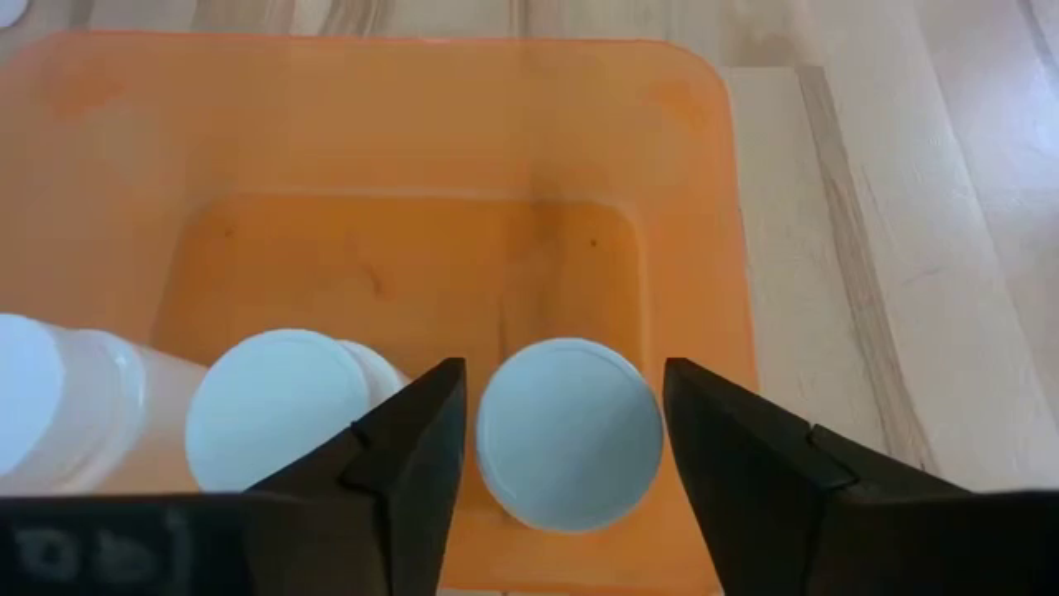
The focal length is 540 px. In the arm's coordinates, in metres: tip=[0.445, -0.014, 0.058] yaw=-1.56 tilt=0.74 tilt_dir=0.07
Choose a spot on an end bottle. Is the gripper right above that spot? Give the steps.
End bottle: at (568, 432)
Where the gripper would land: (577, 389)
Error right in the image ≈ -0.002 m
Error up in the image ≈ -0.010 m
Image right, in the arm's axes = (cos(yaw), sin(yaw)) = (cos(-1.56), sin(-1.56)) = (0.011, -1.000)
Image up, in the arm's axes = (-sin(yaw), cos(yaw)) = (1.000, 0.011)
Move = error right · image right + error up · image up = -0.002 · (0.011, -1.000) + (-0.010) · (1.000, 0.011) = (-0.010, 0.002) m
Goal = tip + move = (0.445, -0.014) + (-0.010, 0.002) = (0.435, -0.012) m
Length of the move = √((-0.010)² + 0.002²) = 0.010 m
Lined up (within 0.02 m)? 0.010 < 0.02, so yes
